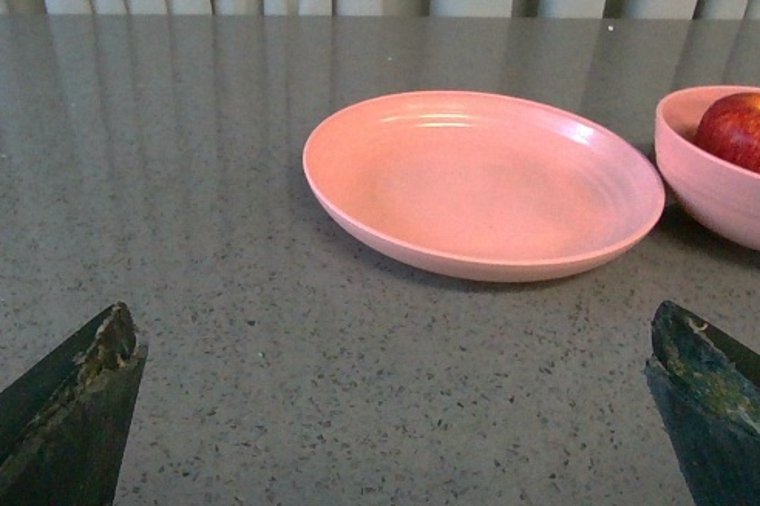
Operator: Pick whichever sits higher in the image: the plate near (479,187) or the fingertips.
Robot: the plate near (479,187)
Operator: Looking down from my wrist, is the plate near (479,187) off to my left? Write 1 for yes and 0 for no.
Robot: 0
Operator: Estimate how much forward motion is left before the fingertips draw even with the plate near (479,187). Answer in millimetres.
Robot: about 235mm
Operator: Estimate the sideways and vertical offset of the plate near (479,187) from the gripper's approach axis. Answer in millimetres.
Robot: 81mm right and 115mm down
